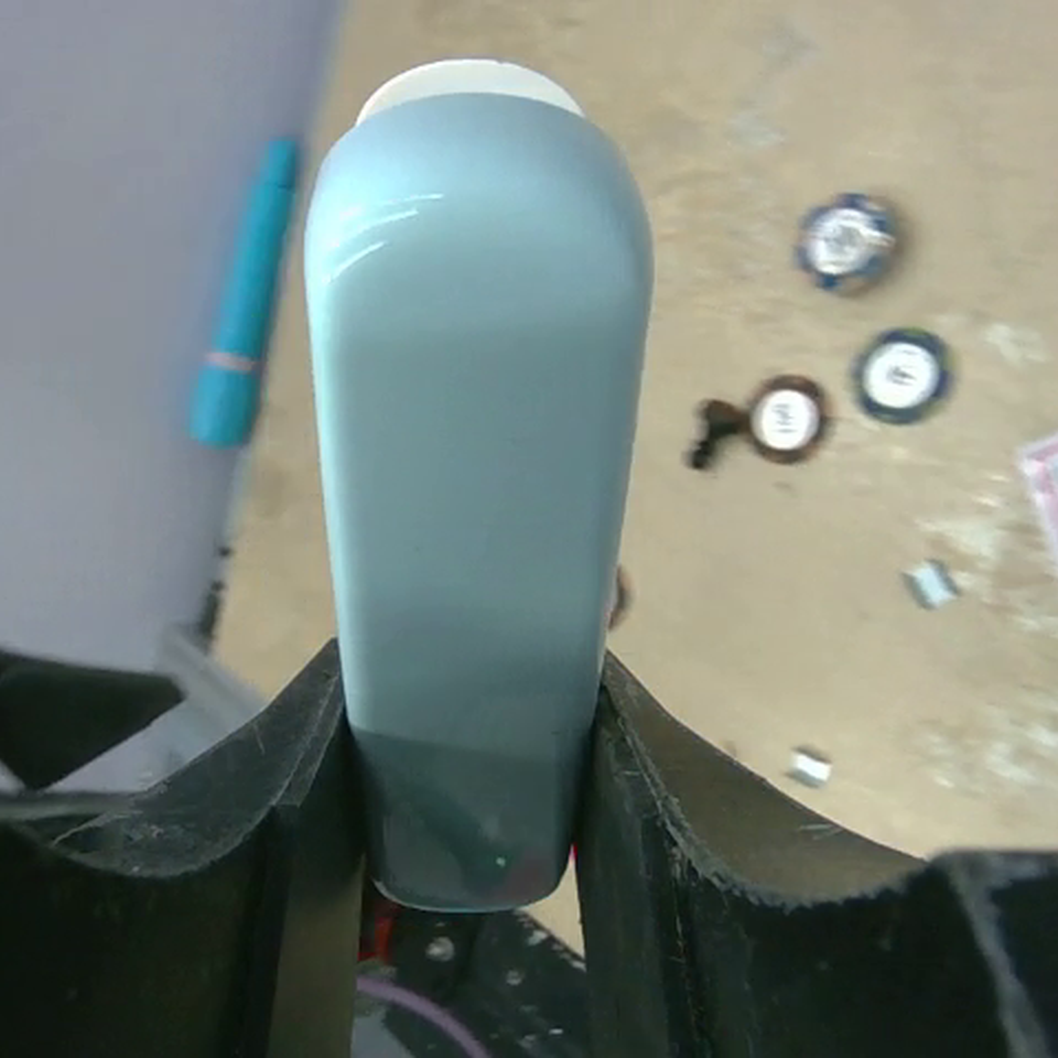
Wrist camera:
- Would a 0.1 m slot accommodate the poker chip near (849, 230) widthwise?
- yes
